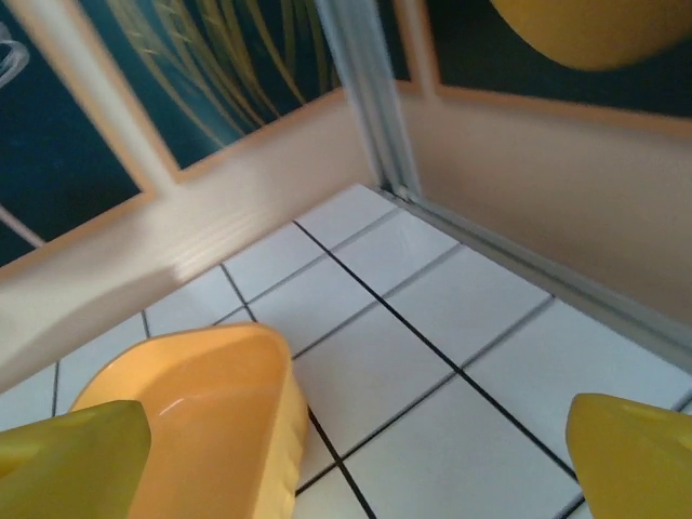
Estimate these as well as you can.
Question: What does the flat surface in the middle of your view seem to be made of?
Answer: Square tiles, probably ceramic

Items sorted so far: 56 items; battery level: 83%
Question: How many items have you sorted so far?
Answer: 56 items

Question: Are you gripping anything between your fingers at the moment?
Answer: No, there is nothing between my fingers.

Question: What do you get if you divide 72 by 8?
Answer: Dividing 72 by 8 gives 9.

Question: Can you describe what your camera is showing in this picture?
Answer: A yellow-orange plastic tub sits on a white tiled surface with dark lines between the tiles, next to pale walls with dark panels, and yellow gripper fingers show at the lower edges.

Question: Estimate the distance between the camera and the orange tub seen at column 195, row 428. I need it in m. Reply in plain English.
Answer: The camera is 0.321 m from the orange tub seen at column 195, row 428.

